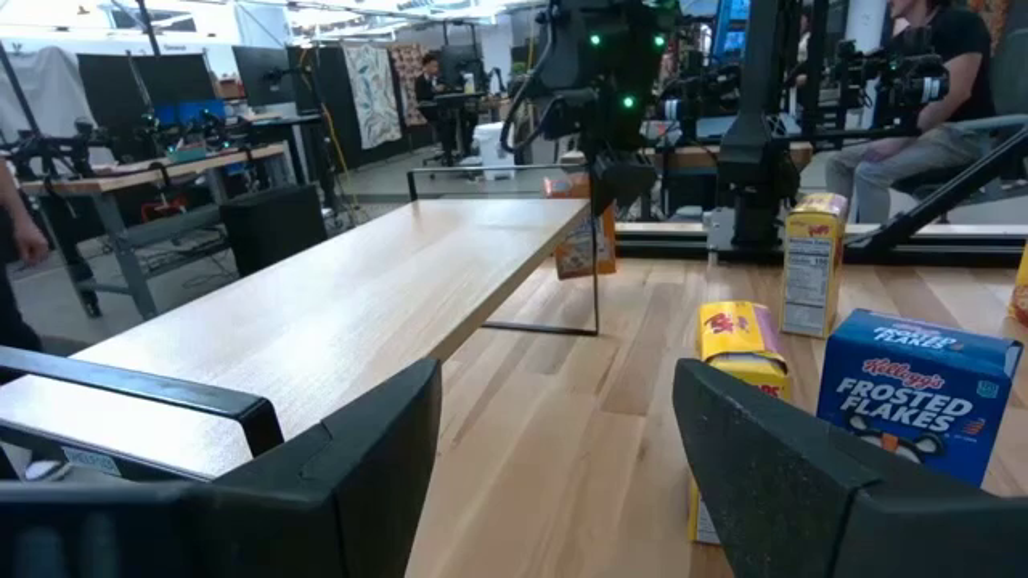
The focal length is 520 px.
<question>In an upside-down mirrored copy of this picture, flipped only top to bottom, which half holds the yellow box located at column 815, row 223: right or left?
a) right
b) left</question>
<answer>a</answer>
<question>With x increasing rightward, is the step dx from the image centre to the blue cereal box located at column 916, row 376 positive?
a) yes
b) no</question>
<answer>a</answer>
